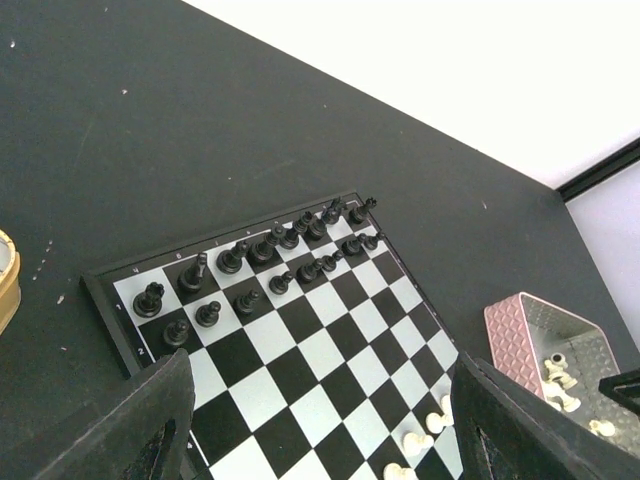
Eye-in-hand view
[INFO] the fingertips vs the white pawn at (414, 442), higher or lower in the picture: higher
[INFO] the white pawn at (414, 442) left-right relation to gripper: right
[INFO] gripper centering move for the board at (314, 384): 8 millimeters left, 149 millimeters down
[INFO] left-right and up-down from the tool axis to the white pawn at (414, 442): 70 millimeters right, 198 millimeters down
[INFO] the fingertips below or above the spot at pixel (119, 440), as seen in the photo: above
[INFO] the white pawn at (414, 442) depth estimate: 300 millimeters
